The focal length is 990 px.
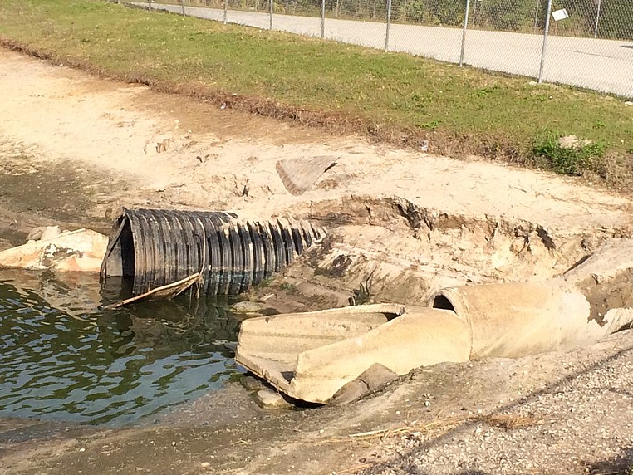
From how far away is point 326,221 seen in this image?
14.0 meters

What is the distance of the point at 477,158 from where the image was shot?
15.3m

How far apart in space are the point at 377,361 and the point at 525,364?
1.36 m

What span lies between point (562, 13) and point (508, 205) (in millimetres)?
6565

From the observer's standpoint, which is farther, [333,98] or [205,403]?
[333,98]

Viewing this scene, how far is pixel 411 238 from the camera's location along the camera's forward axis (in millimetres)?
13434

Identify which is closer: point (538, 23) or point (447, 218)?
point (447, 218)

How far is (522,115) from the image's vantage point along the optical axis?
16483 millimetres

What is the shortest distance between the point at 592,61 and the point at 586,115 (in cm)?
832

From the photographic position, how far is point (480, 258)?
42.2 ft

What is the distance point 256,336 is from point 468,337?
2.21 meters

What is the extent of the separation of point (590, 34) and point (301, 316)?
2087cm

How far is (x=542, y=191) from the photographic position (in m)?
13.9

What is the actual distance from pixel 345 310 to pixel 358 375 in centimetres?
134

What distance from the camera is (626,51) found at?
26989 millimetres

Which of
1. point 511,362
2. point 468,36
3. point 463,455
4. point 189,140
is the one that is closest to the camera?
point 463,455

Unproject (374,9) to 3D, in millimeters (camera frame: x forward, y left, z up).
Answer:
(27715, -1615, 6374)

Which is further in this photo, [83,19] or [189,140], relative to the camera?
[83,19]

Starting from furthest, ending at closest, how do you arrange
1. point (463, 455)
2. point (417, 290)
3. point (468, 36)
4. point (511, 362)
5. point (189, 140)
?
point (468, 36) → point (189, 140) → point (417, 290) → point (511, 362) → point (463, 455)

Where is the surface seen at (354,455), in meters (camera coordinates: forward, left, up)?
(7.27, -0.28, -1.61)

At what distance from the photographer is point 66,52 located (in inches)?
930

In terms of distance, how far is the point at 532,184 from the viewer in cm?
1412

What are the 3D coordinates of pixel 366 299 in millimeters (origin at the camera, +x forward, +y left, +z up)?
(12279, -625, -770)
